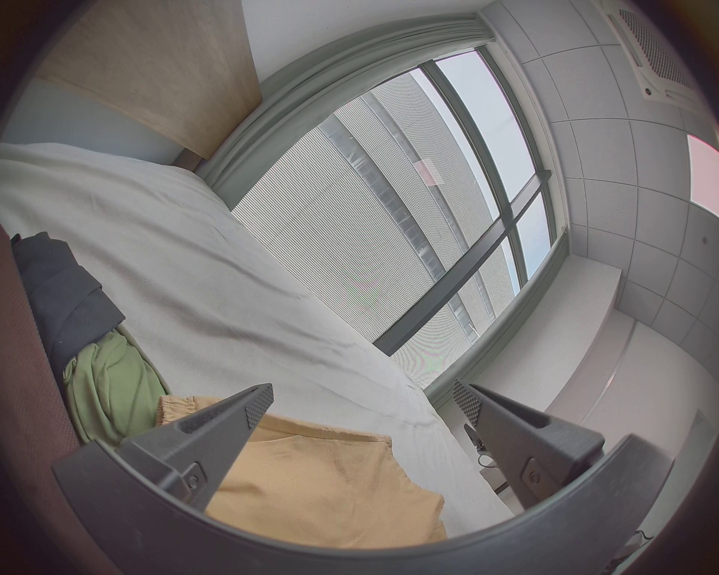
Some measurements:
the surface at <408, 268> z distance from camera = 1.36m
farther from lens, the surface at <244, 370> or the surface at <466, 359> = The surface at <466, 359>
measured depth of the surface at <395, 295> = 1.41m
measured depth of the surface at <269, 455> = 0.17m
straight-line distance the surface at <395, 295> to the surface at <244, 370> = 1.24m
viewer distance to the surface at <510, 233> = 1.53m
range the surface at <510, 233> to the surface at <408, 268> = 1.17m
